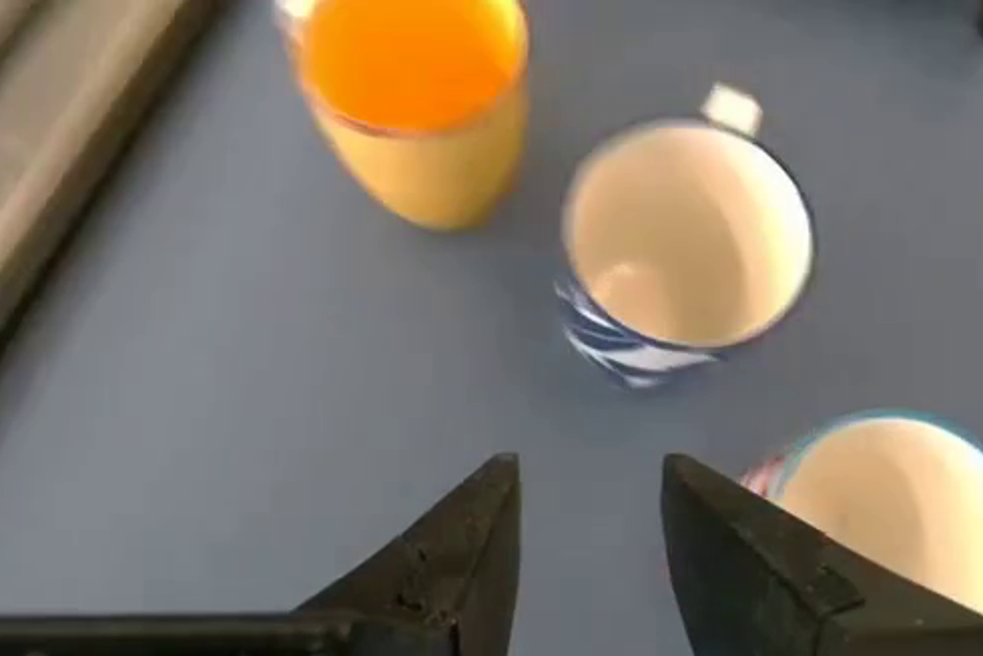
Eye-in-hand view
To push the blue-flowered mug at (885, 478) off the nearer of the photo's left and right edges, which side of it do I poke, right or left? left
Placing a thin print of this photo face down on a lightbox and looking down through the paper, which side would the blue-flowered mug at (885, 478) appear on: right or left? left
